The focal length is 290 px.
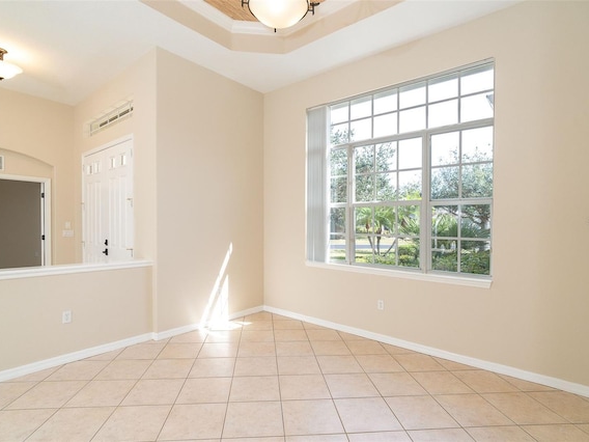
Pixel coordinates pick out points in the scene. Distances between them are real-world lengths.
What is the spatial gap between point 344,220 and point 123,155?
3082mm

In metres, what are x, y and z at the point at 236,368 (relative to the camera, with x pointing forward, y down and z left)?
(2.80, 1.40, 0.55)

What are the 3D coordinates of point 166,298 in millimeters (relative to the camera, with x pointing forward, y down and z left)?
(3520, 926, 1540)

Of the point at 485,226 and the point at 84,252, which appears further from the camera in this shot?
the point at 84,252

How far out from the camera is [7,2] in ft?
8.89

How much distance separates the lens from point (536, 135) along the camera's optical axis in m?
2.60

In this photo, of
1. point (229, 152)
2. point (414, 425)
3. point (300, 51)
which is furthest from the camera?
point (229, 152)

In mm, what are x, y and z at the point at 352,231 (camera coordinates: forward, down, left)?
(3915, 143, -760)

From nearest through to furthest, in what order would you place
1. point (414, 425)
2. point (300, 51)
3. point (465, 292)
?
point (414, 425) < point (465, 292) < point (300, 51)

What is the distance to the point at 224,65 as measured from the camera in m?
3.89

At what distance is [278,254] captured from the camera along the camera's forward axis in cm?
456

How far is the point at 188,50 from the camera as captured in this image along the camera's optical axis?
352 centimetres

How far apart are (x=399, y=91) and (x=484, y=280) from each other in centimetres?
228

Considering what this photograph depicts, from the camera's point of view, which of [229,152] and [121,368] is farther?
[229,152]

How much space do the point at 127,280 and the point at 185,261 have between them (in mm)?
661

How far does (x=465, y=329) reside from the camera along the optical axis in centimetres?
293

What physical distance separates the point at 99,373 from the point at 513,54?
15.7ft

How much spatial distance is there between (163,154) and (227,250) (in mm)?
1538

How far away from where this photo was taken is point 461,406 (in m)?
2.24

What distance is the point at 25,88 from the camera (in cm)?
448

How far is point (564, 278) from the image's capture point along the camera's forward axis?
2475 millimetres

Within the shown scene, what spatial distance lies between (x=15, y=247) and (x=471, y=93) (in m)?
8.91

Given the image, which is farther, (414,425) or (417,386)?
(417,386)
